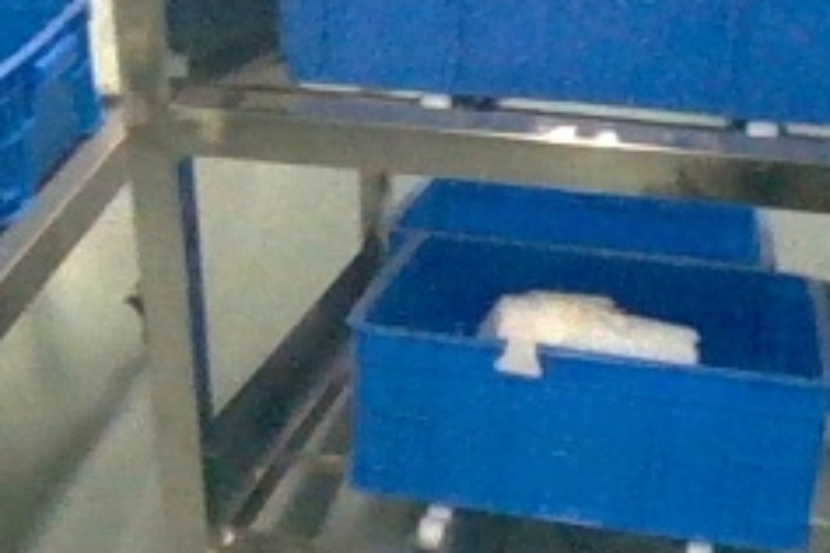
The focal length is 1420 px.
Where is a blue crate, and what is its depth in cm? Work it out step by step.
Position in the image: (705, 453)
Endpoints: (353, 355), (825, 418)
Size in the image = √((825 - 353)² + (418 - 355)²) = 476 px
Physical size ≈ 40.9 cm
Depth = focal length · physical size / size in the image = 1420 · 40.9 / 476 = 122.0 cm
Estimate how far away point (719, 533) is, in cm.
125.7
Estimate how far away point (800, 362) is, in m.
1.37
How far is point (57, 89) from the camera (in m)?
1.59
